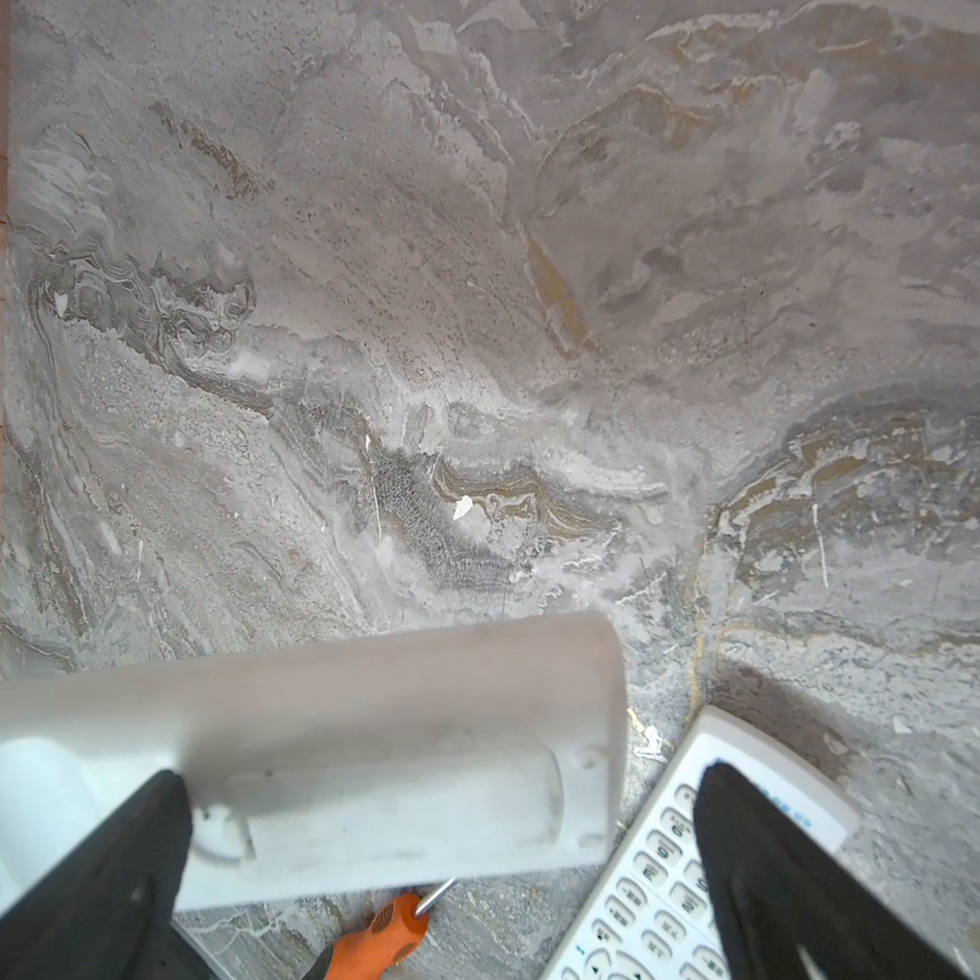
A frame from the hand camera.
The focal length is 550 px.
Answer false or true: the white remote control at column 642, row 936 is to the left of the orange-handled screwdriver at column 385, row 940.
false
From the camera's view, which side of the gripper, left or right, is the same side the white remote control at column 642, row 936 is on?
right
